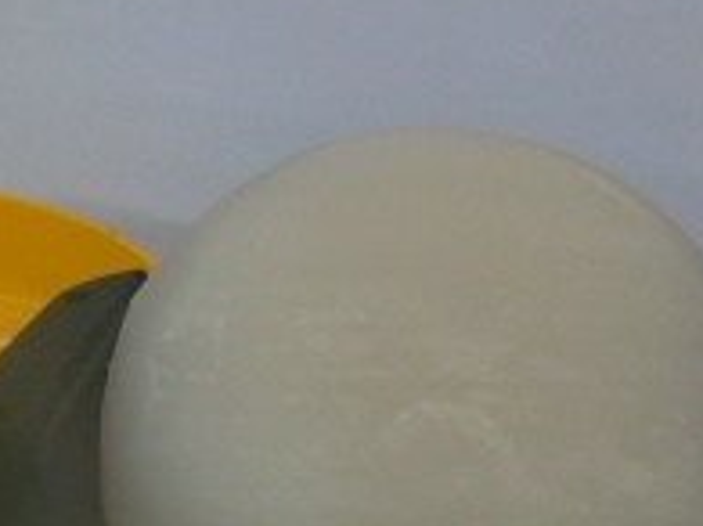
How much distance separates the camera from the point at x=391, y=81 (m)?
0.258 meters
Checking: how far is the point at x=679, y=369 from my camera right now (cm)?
7.0 centimeters
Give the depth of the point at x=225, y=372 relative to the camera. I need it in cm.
6.9 centimeters
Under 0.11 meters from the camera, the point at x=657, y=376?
Yes
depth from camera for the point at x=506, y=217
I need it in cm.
7.3 centimeters
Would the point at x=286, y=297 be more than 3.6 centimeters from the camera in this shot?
Yes
